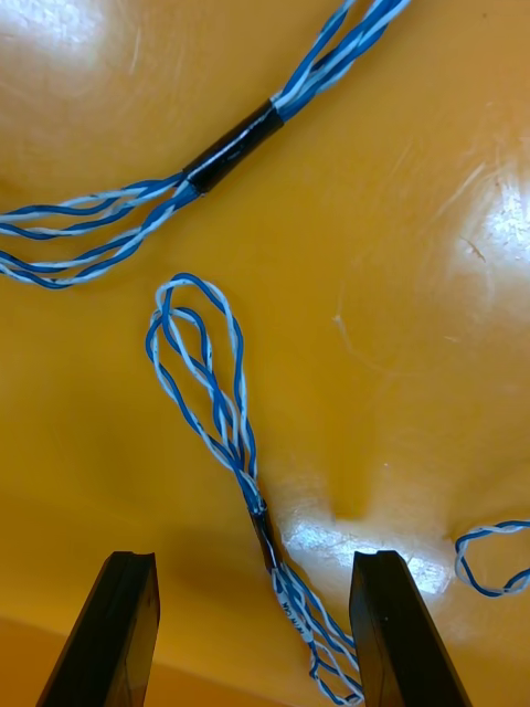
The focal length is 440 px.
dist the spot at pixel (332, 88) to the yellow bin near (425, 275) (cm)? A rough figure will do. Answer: 4 centimeters
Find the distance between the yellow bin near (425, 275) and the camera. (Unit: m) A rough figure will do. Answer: 0.09 meters
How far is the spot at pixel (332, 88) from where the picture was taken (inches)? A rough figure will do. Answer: 3 inches
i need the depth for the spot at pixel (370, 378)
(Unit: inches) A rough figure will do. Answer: 4 inches
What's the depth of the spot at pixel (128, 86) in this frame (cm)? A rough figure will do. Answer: 8 centimeters
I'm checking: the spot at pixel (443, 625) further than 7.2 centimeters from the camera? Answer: yes
